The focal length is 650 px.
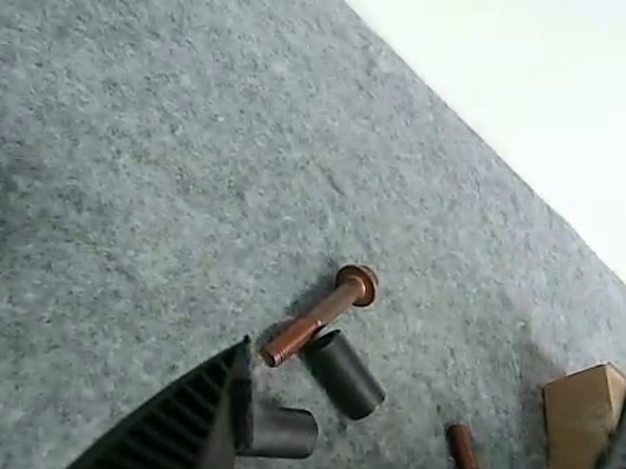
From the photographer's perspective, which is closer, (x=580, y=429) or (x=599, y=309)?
(x=580, y=429)

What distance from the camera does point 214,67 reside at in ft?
0.984

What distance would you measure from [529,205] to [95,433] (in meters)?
0.404

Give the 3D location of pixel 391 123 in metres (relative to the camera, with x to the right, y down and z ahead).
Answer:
(0.048, -0.068, 0.402)

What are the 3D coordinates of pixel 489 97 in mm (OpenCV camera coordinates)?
(126, -98, 474)

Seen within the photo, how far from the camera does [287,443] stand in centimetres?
21.4

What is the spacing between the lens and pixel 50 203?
0.206 m

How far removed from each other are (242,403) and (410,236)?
249mm

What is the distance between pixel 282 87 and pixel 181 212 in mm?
116

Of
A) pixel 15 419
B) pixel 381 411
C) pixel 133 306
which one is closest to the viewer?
pixel 15 419

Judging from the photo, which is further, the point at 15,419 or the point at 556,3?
the point at 556,3

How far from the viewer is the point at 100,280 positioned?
0.675ft

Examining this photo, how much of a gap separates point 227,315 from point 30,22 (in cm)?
12.8

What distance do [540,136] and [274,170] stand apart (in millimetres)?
274

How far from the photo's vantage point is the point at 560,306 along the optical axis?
1.519 feet

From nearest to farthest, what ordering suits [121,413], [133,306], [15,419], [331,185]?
[15,419], [121,413], [133,306], [331,185]

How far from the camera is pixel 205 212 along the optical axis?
0.834ft

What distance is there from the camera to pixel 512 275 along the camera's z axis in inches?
16.92

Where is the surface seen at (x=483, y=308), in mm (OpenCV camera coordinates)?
(100, 43, 381)

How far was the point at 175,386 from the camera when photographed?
0.116 metres

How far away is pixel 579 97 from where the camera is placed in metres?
0.467

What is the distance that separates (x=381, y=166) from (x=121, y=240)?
18.9cm

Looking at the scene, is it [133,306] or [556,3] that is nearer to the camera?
[133,306]
